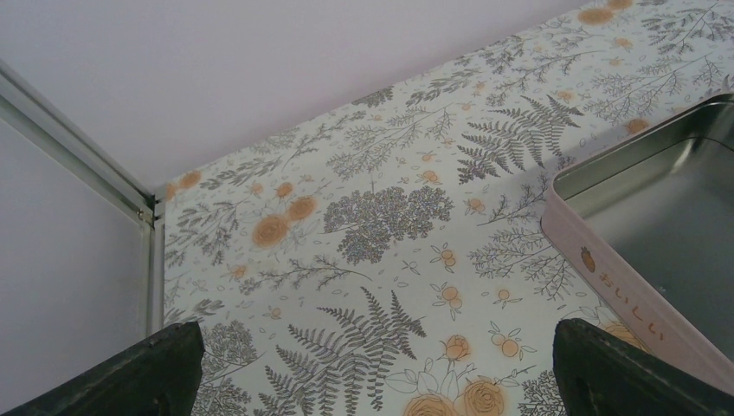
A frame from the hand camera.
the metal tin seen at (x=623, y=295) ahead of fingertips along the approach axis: 0.134 m
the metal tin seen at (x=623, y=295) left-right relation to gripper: right
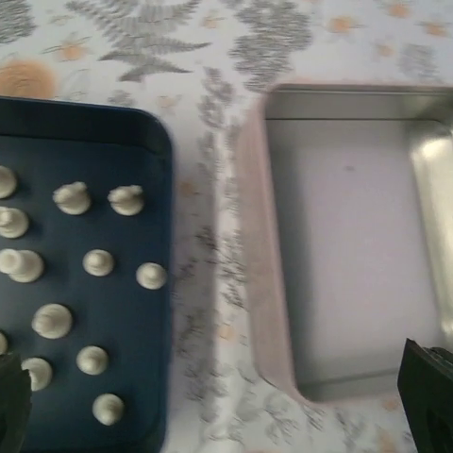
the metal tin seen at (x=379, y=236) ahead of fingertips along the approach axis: 0.195 m
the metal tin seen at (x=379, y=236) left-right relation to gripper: right
